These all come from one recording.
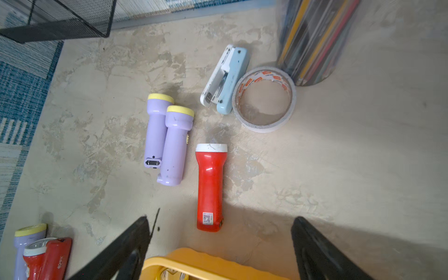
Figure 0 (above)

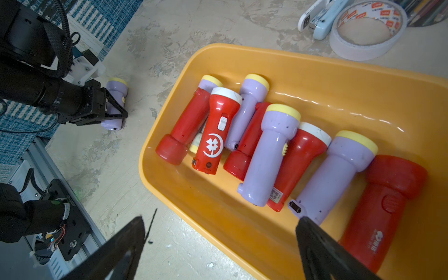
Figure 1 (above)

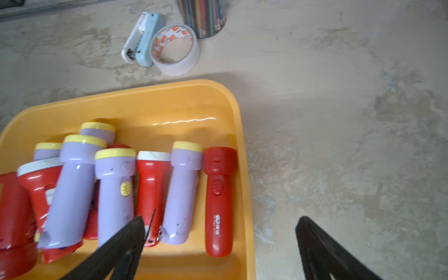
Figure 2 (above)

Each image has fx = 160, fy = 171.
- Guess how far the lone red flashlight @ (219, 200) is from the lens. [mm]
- 193 millimetres
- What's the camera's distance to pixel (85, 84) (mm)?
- 330 millimetres
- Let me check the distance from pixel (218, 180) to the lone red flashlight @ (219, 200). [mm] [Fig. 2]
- 23 millimetres
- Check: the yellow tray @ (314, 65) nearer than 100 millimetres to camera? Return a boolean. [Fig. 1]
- false
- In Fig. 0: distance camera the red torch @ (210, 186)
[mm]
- 227 millimetres
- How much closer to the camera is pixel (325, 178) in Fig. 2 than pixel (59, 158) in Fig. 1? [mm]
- 229 millimetres
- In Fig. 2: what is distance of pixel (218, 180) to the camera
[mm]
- 199 millimetres
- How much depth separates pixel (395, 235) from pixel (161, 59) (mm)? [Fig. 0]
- 167 millimetres
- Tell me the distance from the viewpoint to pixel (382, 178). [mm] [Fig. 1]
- 176 millimetres
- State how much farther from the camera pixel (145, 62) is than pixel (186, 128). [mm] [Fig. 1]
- 185 millimetres
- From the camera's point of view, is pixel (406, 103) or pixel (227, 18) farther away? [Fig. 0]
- pixel (227, 18)
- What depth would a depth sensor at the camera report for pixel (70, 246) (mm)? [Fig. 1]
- 333 millimetres
